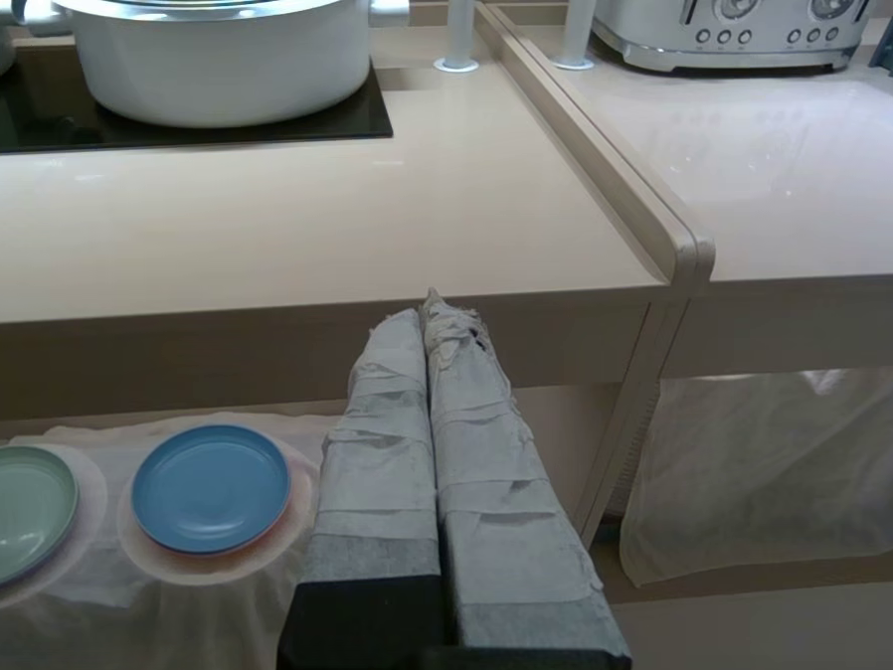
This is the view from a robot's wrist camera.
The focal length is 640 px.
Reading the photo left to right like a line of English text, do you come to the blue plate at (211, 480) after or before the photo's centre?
Before.
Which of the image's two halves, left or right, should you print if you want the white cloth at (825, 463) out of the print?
Left.
